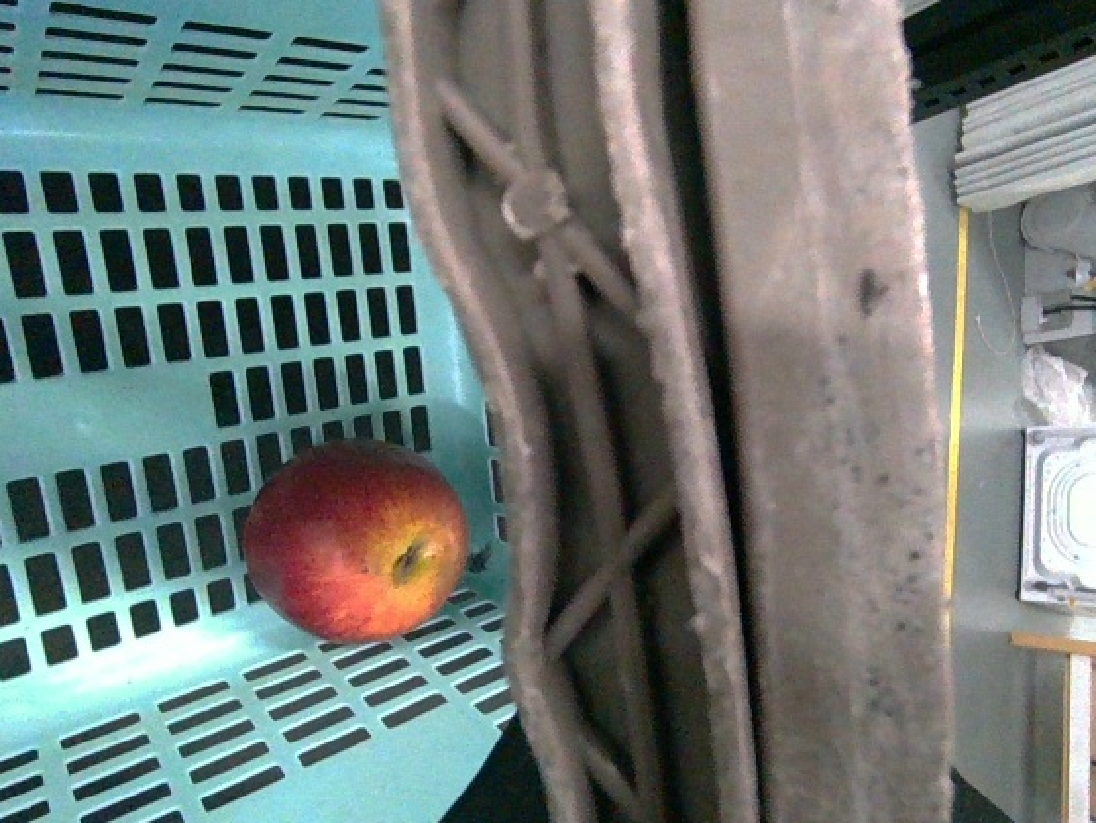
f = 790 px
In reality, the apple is 72 mm wide.
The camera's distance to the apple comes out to 249 mm.
